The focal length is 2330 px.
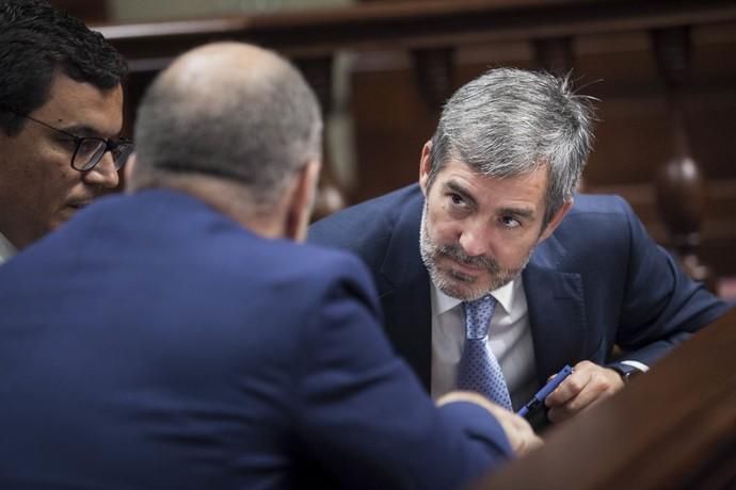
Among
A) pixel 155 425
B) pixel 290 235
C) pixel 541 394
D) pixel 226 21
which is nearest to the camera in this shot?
pixel 155 425

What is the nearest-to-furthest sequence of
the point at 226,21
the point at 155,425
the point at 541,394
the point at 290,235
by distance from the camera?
the point at 155,425 < the point at 290,235 < the point at 541,394 < the point at 226,21

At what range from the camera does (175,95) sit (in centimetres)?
284

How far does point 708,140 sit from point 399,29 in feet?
8.90

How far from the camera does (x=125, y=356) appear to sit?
8.71 ft

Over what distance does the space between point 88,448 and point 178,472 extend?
107 mm

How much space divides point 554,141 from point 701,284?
1.06 metres

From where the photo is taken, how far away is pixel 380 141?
33.2ft

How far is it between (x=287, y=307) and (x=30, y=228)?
213 cm

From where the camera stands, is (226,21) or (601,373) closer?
(601,373)

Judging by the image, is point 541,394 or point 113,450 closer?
point 113,450

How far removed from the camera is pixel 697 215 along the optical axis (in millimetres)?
6898

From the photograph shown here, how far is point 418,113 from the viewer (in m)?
10.1

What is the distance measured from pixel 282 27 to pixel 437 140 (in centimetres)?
246

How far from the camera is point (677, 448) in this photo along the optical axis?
115 inches

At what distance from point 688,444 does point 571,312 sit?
2083mm

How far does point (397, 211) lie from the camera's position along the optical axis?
508cm

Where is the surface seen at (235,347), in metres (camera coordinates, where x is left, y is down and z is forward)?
(0.15, 0.12, 2.61)

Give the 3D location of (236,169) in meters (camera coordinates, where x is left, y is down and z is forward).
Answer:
(0.16, -0.09, 2.83)

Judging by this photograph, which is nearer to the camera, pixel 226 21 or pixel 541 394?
pixel 541 394

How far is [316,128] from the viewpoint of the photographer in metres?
2.99

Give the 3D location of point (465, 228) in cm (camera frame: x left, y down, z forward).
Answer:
(-19, -3, 458)

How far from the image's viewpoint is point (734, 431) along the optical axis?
130 inches
